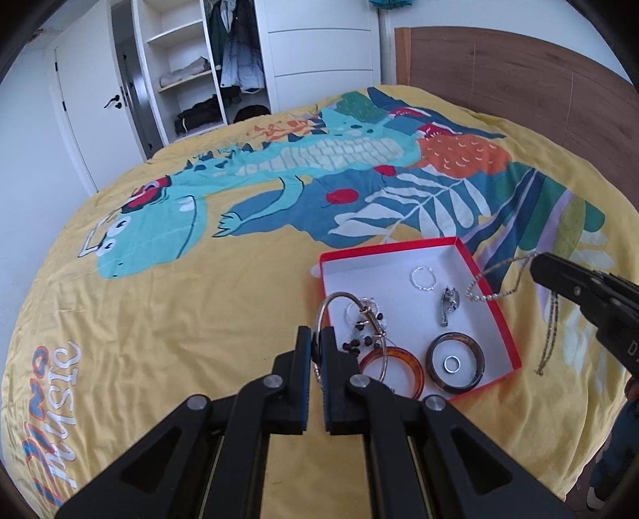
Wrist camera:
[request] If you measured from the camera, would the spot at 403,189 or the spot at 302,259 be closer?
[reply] The spot at 302,259.
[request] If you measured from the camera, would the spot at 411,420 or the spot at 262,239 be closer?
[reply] The spot at 411,420.
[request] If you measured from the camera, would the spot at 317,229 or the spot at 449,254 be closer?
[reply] The spot at 449,254.
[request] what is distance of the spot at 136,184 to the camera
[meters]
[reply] 0.699 metres.
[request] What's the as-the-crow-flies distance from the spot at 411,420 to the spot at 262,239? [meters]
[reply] 0.362 metres.
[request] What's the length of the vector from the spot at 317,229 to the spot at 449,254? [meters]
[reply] 0.209 metres.
